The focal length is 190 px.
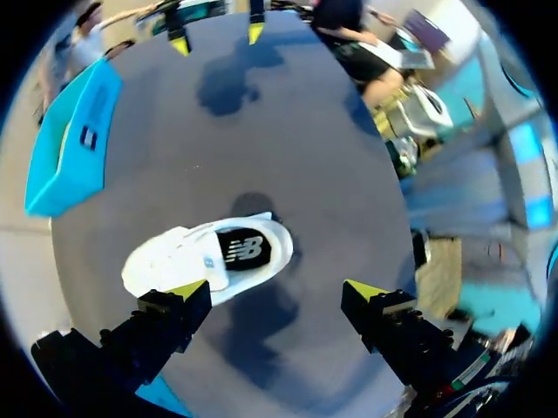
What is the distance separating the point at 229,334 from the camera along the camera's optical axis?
0.272 metres

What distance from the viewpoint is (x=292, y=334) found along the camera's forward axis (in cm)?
28.5

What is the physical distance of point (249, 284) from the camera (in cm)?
20.7

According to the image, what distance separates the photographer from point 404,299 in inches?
2.42

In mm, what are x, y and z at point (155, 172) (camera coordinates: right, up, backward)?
(-231, 76, -289)

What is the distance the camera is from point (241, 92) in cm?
32.9

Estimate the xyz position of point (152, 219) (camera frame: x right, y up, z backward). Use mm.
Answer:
(-228, -11, -279)

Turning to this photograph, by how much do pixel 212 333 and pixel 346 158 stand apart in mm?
421

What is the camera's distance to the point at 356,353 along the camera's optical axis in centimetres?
29.3

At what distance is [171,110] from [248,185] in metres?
0.253

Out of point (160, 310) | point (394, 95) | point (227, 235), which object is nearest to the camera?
point (160, 310)

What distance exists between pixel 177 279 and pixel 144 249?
9.2cm

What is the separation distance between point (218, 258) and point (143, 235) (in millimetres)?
194

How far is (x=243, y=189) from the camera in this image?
0.306 metres

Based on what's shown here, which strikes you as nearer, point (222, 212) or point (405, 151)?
point (222, 212)

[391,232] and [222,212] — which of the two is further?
[391,232]

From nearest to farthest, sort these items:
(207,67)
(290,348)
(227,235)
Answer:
(227,235)
(290,348)
(207,67)

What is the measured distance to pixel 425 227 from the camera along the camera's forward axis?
0.592 m

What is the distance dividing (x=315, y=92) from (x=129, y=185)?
446 mm

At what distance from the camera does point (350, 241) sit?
0.318 meters

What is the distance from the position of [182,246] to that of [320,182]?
247 mm

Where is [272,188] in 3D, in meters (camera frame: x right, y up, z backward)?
(-0.009, 0.042, -0.312)

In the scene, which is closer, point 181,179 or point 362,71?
point 181,179
